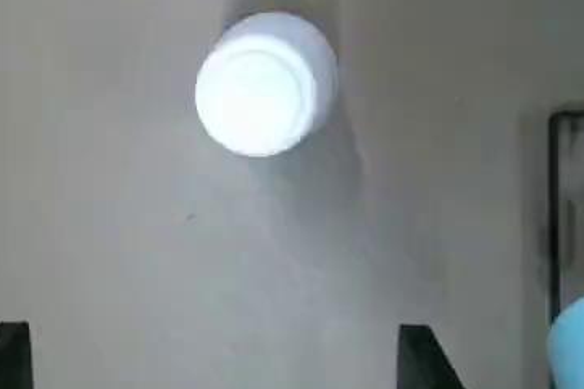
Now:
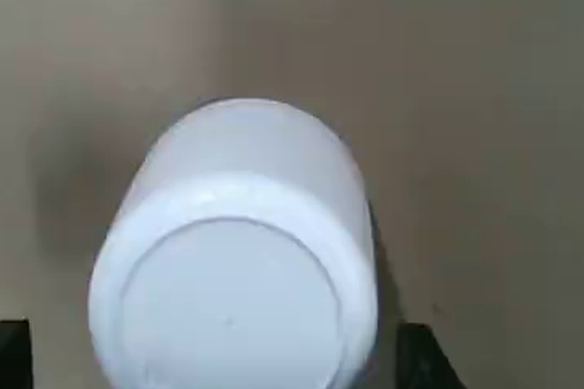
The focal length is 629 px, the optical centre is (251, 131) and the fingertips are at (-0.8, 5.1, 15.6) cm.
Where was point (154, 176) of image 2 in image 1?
[229, 36]
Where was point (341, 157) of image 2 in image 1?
[316, 33]
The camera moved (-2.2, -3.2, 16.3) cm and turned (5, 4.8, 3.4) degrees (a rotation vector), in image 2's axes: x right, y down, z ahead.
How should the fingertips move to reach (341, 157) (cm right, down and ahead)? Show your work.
Match in image 1: (316, 33)
Lens distortion: small
Corrected for the turn = (316, 33) rotated by (-5, -4.8, -3.4) degrees = (258, 87)
Shift in x = 258 - 341 = -83 px
Pixels from centre = 258 - 251 = 7 px
Depth = (focal length * move right - pixels from centre * move ahead) / shift = (629 * (-2.2) - 7 * 16.3) / (-83) = (-1383.8 - 114.1) / (-83) = -1497.9 / (-83) = 18.0 cm
Right of the camera = (x - centre x) * depth / focal length = (341 - 251) * 18.0 / 629 = 2.6 cm
Down from the camera = (y - centre y) * depth / focal length = (157 - 131) * 18.0 / 629 = 0.7 cm
From the fingertips = (right, down, depth) - fingertips = (2.6, 0.7, 18.0) - (-0.8, 5.1, 15.6) = (3.4, -4.4, 2.4) cm
Between the fingers? no
